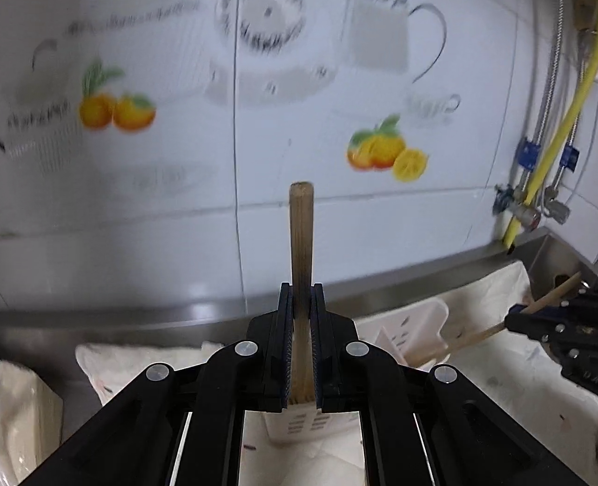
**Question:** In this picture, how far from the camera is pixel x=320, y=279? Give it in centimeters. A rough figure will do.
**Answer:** Looks like 33 cm.

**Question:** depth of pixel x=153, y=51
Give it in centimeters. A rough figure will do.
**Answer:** Estimated at 15 cm.

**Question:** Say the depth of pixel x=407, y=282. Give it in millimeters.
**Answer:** It's about 346 mm away.

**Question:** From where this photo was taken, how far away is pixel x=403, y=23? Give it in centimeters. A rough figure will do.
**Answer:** It's about 18 cm away.

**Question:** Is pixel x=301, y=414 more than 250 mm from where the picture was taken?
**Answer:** No.

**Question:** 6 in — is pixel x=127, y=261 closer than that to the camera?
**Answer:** No.

